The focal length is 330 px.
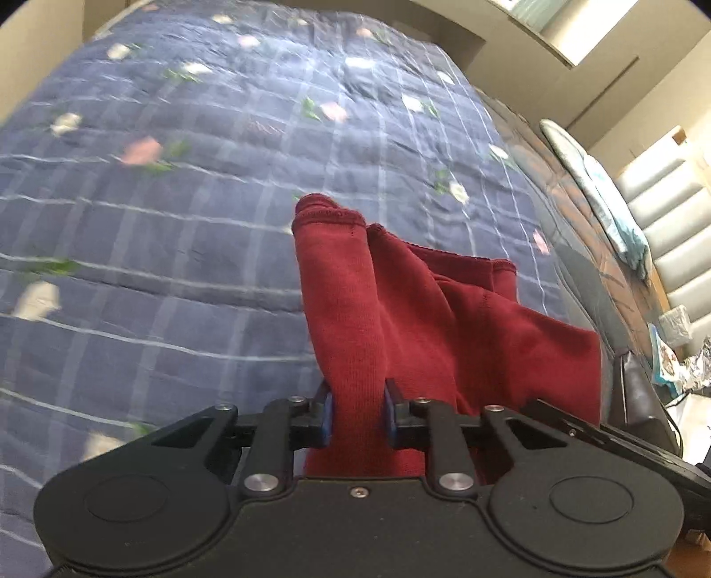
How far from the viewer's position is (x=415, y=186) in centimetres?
43.6

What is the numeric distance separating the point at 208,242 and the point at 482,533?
0.32m

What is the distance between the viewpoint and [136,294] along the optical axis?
0.24 meters

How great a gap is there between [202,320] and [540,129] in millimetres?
1384

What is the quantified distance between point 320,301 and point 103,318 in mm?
208

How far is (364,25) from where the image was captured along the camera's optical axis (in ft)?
2.21

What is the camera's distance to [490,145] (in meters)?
0.61

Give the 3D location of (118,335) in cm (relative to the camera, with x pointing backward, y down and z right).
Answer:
(-22.2, 2.3, -19.9)

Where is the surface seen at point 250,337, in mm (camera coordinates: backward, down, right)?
(-276, 26, -93)

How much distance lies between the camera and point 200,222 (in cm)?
29.8

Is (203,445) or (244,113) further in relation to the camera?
(244,113)

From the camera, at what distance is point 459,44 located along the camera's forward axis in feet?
4.23

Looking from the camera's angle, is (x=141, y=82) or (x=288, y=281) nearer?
(x=288, y=281)

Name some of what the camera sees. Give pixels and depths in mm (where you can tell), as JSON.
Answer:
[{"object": "quilt", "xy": [177, 186], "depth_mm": 302}, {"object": "red garment", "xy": [399, 310]}]

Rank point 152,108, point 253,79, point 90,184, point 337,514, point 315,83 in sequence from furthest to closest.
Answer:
point 315,83 → point 253,79 → point 152,108 → point 90,184 → point 337,514

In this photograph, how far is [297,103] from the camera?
0.45 metres

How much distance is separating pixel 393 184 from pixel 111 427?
0.41m

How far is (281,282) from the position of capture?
0.31m
